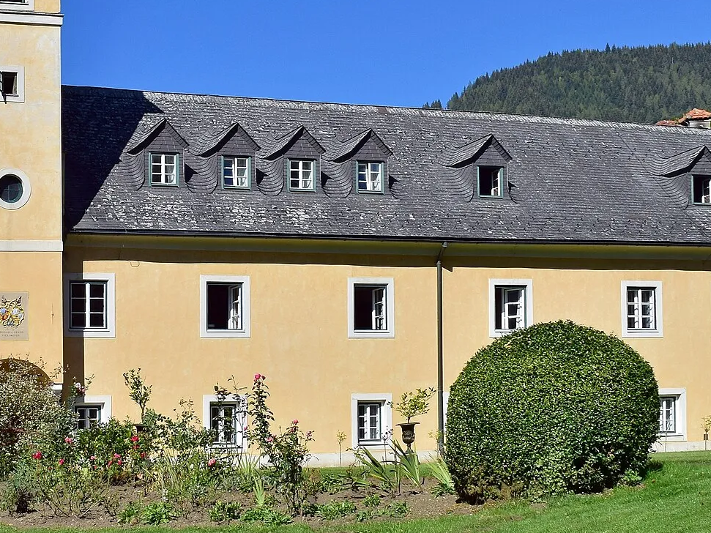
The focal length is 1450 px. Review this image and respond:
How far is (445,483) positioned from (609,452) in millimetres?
2771

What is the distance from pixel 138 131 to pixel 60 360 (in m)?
6.49

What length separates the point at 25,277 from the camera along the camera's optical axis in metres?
29.1

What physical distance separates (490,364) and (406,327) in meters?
11.9

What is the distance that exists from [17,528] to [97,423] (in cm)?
857

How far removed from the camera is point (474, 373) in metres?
22.1

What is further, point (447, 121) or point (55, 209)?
point (447, 121)

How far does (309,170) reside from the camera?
34031mm

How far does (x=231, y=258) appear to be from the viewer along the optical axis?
32.1m

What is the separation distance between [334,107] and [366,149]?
9.36 ft

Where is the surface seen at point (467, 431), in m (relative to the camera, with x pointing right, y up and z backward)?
(1.60, -2.38, -21.43)

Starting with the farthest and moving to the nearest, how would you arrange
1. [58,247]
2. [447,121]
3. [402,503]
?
[447,121]
[58,247]
[402,503]

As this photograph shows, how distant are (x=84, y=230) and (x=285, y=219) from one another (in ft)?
15.8

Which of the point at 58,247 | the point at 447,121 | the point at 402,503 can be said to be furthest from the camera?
the point at 447,121

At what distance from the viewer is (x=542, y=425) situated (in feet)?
67.6

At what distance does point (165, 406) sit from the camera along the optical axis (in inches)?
1228

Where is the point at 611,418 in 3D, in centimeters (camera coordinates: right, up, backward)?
(349, -207, -2053)

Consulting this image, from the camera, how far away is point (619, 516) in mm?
18492

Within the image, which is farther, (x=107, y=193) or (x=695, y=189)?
(x=695, y=189)

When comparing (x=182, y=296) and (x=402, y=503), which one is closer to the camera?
(x=402, y=503)

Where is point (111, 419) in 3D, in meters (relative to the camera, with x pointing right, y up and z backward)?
(-4.88, -3.06, -28.99)

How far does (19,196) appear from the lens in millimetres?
29263

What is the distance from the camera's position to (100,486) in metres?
22.7
